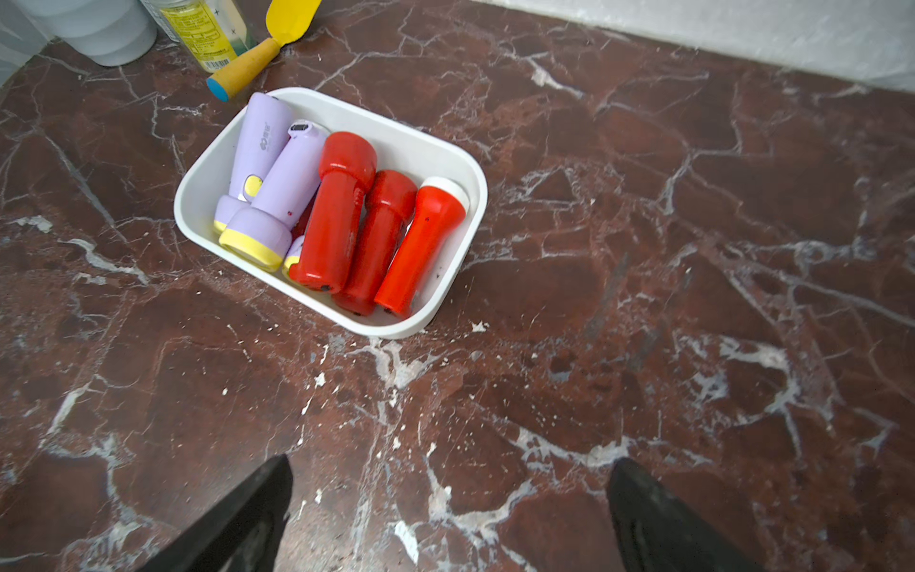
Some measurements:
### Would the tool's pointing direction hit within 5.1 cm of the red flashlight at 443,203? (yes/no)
yes

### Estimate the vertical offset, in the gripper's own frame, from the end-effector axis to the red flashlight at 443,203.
2.4 cm up

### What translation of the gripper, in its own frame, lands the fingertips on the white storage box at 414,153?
3.2 cm to the left / 5.8 cm up / 25.3 cm forward

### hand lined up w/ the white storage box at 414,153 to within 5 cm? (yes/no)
no

